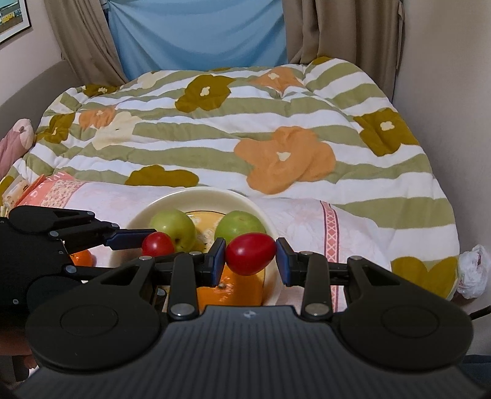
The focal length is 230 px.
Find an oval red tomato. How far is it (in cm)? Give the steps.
Position in the image: (249, 252)
Edges: (250, 233), (250, 275)
Apparent span = 275 - 233 = 42 px
Real span ≈ 2.5 cm
Distance from the camera = focal length * real span / apparent span = 230 * 2.5 / 42 = 13.7 cm
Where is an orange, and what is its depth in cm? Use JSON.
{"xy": [82, 258], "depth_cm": 23.3}
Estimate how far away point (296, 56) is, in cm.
101.1
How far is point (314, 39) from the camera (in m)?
0.845
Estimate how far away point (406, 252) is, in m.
0.380
